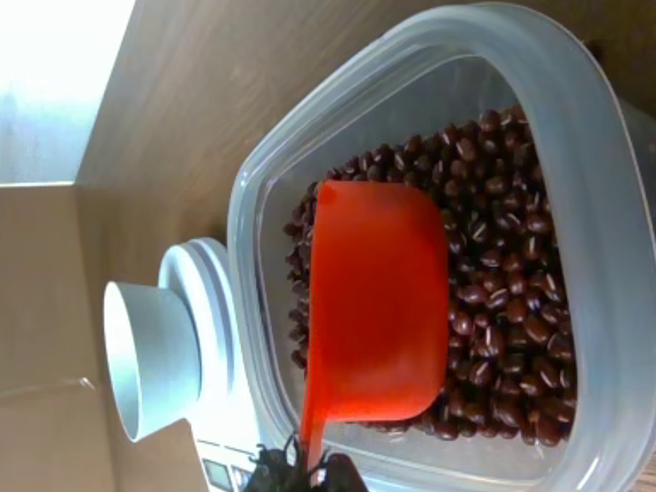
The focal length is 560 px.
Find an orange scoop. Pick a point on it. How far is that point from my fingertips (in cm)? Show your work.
Where the fingertips would meet: at (315, 481), depth: about 9.5 cm
Orange scoop: at (380, 238), depth: about 12.8 cm
Ahead = object depth - fingertip depth = 12.8 - 9.5 = 3.3 cm
Right of the fingertips: about 1.5 cm
Down from the fingertips: about -4.4 cm
Distance = sqrt(ahead^2 + right^2 + down^2) = sqrt(3.3^2 + 1.5^2 + (-4.4)^2) = 5.7 cm
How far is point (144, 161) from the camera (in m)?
0.641
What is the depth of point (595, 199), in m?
0.091
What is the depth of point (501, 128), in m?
0.148
